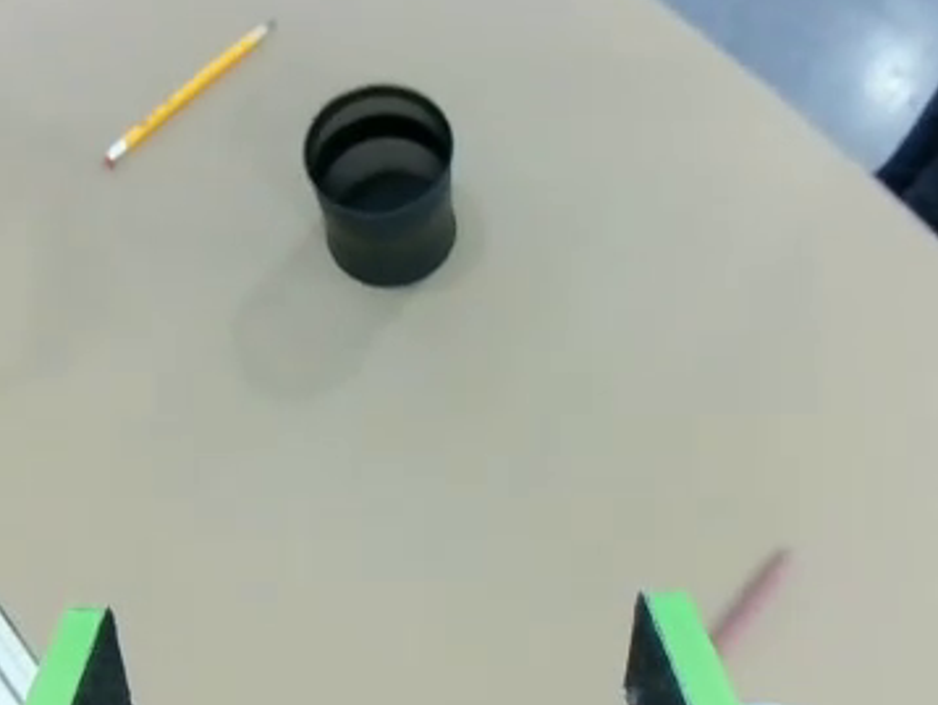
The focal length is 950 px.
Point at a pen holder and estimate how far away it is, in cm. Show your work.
Position in the image: (381, 145)
Edge pixels: (376, 87), (382, 286)
Apparent span = √((382 − 376)² + (286 − 87)²) = 199 px
True span ≈ 12.1 cm
Distance = focal length × true span / apparent span = 950 × 12.1 / 199 = 57.8 cm
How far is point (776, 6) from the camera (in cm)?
173.8
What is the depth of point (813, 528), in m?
0.508
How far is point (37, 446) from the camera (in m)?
0.576
